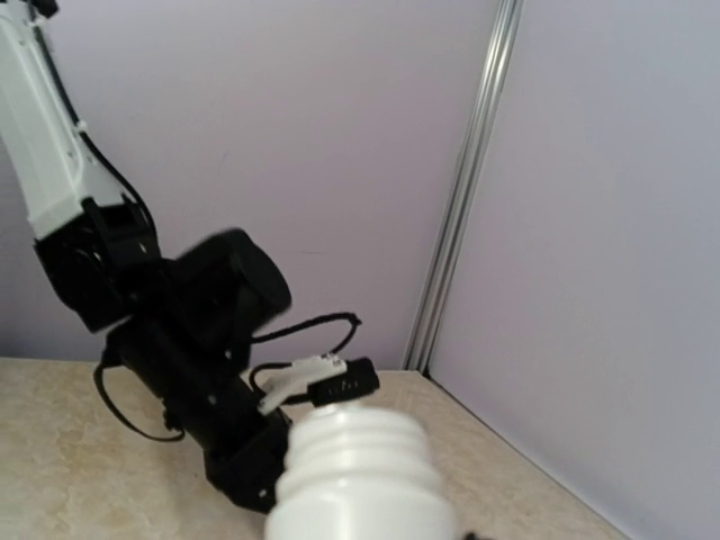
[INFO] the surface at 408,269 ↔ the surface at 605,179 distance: 381 millimetres
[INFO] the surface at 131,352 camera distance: 376 millimetres
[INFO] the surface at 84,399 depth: 637 millimetres
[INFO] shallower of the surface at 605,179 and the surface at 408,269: the surface at 605,179
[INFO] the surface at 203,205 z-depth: 793 millimetres
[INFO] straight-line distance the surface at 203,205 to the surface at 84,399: 311 millimetres
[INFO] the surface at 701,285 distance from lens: 603 millimetres
